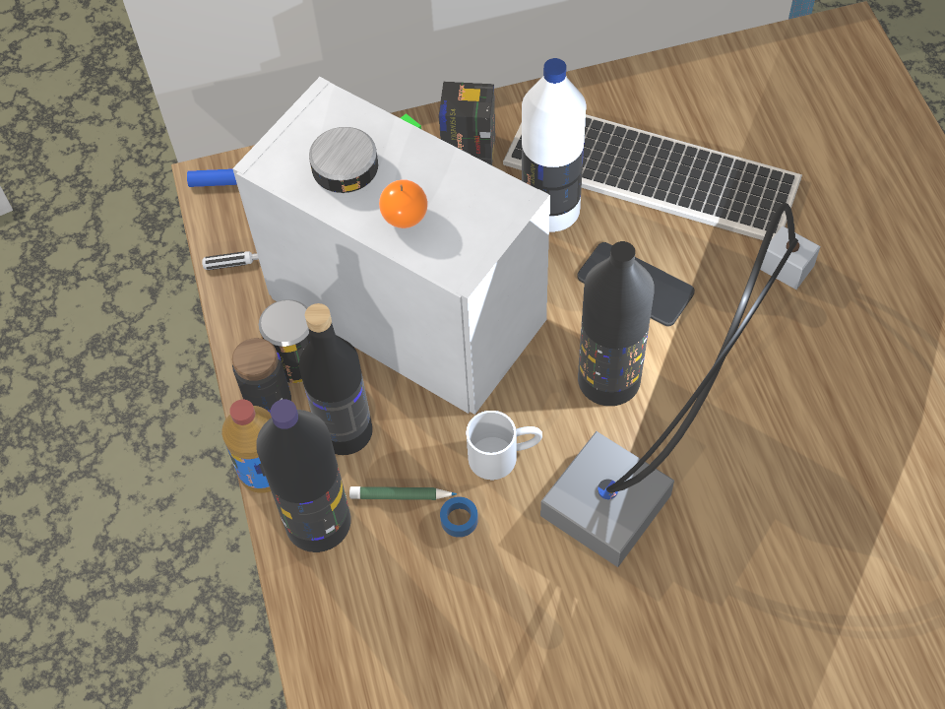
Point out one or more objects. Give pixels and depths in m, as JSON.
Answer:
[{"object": "marker", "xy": [398, 493], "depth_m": 1.848}, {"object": "bottle", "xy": [335, 383], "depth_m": 1.733}]

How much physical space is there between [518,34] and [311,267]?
834mm

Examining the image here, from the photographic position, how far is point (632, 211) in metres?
2.09

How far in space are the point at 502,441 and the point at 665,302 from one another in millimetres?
322

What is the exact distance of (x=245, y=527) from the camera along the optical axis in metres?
2.78

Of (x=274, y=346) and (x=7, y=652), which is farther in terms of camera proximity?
(x=7, y=652)

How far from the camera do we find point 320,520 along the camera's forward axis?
1.75m

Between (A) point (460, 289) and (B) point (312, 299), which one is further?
(B) point (312, 299)

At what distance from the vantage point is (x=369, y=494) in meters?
1.85

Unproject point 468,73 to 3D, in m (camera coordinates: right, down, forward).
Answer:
(-0.008, -0.514, 2.541)

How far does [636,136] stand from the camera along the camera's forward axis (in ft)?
7.02

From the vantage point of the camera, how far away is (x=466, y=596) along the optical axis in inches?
70.41

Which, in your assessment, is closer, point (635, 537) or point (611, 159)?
point (635, 537)

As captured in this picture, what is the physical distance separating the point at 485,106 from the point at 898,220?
0.64 m

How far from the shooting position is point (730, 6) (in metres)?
2.58

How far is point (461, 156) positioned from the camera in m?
1.78

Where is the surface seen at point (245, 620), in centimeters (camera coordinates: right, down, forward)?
(-43.8, 51.3, 268.1)

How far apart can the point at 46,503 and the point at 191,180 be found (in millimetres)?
1002
